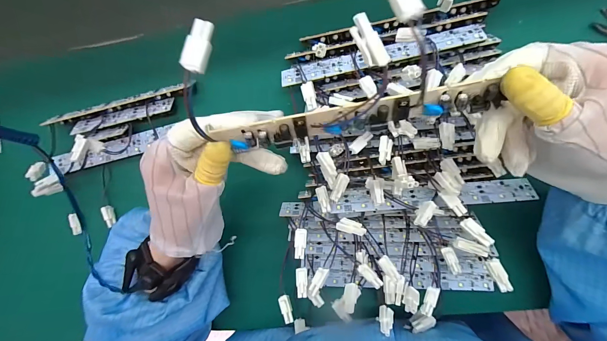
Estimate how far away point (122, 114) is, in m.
0.324
